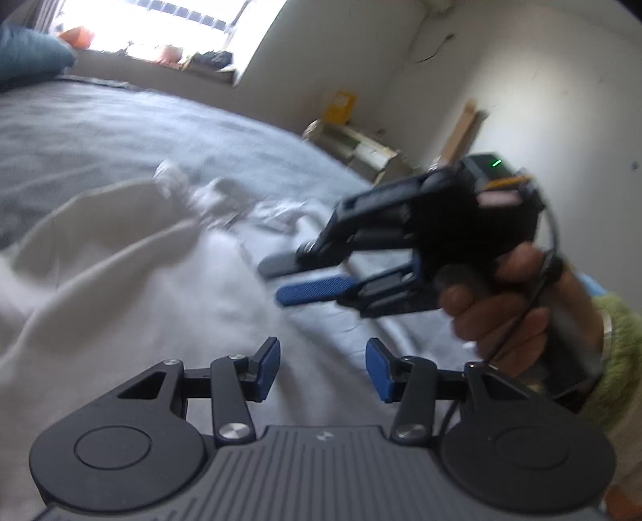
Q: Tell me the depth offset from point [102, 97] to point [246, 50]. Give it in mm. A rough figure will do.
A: Around 1086 mm.
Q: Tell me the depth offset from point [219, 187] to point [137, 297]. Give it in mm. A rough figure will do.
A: Around -207 mm.
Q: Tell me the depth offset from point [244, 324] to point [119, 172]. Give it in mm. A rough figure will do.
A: Around 104 mm.
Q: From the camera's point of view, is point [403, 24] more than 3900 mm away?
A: No.
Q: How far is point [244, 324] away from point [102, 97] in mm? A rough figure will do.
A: Around 895 mm.
